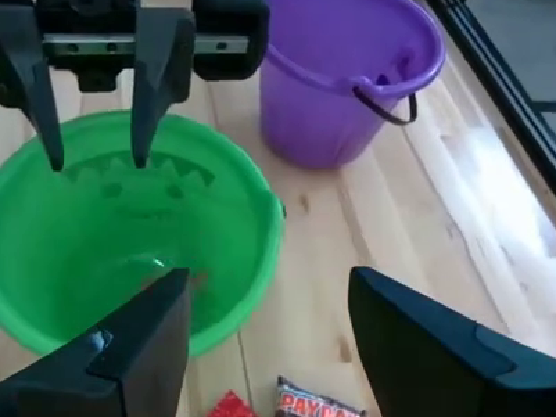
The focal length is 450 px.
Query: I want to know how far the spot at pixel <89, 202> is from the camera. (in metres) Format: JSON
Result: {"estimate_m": 0.323}
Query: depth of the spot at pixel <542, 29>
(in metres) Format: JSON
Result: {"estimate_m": 2.397}
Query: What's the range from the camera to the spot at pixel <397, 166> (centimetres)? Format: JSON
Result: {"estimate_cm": 48.9}
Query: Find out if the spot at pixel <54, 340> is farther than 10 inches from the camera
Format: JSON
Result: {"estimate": false}
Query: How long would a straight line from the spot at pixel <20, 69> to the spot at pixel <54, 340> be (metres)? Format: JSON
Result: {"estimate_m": 0.124}
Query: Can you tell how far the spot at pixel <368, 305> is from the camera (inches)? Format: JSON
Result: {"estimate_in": 3.8}
